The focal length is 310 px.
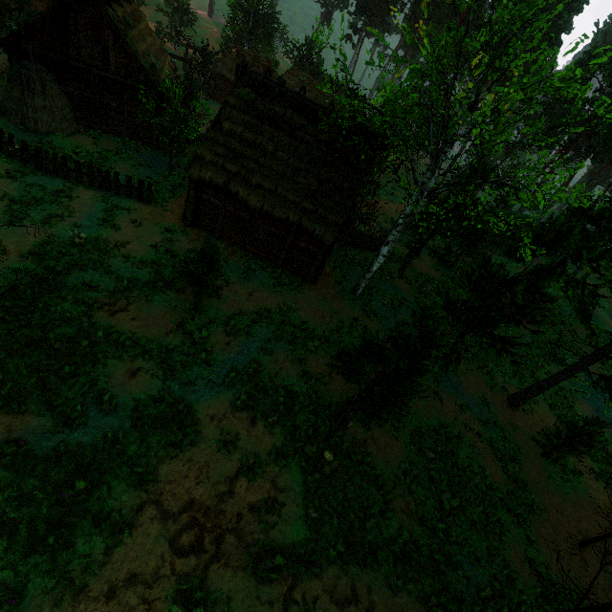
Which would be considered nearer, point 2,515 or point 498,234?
point 2,515

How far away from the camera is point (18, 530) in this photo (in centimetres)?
603

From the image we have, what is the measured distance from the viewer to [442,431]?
530 inches

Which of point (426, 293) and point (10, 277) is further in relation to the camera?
point (426, 293)

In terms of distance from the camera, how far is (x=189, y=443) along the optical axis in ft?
29.9

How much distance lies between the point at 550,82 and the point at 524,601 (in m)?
17.6

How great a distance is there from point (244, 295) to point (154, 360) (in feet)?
18.2

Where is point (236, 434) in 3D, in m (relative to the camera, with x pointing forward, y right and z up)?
(9.86, -2.23, -4.14)

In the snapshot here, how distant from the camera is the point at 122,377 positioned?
9852mm

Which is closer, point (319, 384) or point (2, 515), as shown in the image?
point (2, 515)

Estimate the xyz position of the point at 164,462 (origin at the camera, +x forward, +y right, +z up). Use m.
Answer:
(8.51, -3.92, -4.35)

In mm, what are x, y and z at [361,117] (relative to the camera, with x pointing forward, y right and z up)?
(11664, 2132, 7199)

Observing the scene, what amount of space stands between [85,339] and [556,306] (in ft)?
125

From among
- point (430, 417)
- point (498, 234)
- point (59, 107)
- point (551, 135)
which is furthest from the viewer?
point (551, 135)

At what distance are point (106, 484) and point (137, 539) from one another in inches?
61.1

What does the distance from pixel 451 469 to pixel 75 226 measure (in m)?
19.7

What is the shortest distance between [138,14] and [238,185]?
21599 mm

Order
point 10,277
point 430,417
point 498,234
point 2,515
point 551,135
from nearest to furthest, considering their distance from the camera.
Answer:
point 2,515, point 10,277, point 430,417, point 498,234, point 551,135

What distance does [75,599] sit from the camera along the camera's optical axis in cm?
572

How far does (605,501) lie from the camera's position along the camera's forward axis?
52.3 feet

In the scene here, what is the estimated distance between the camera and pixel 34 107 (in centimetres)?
1728

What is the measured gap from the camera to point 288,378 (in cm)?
1259

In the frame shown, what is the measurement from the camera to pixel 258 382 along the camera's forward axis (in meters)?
11.9
